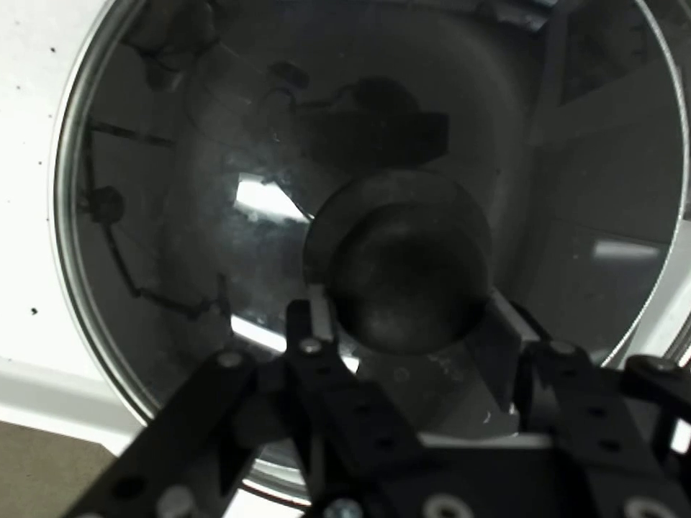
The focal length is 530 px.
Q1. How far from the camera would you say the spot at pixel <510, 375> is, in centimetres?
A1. 14.2 centimeters

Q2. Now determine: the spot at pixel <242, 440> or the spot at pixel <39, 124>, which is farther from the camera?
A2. the spot at pixel <39, 124>

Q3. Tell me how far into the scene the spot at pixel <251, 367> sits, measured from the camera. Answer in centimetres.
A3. 11.6 centimeters

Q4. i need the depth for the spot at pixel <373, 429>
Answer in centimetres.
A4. 9.2 centimeters

